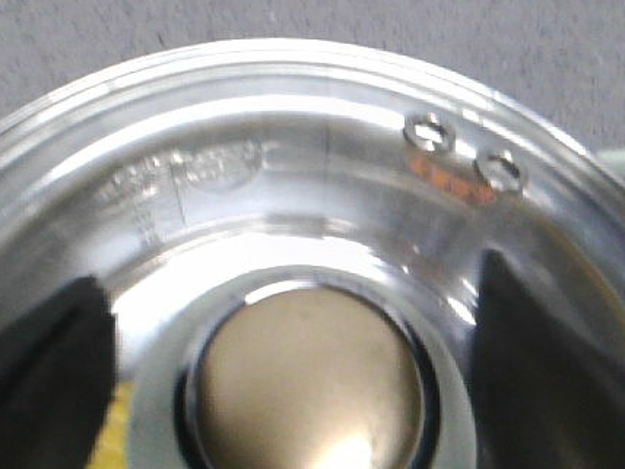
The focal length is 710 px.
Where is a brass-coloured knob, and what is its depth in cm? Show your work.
Pixel: (307, 415)
Edges: (194, 405), (424, 405)
Size in the image = 424 - 194 = 230 px
Actual size ~ 3.9 cm
Distance = focal length * actual size / size in the image = 710 * 3.9 / 230 = 12.0 cm
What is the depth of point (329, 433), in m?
0.118
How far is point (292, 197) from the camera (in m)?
0.242
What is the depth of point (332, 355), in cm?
12.4
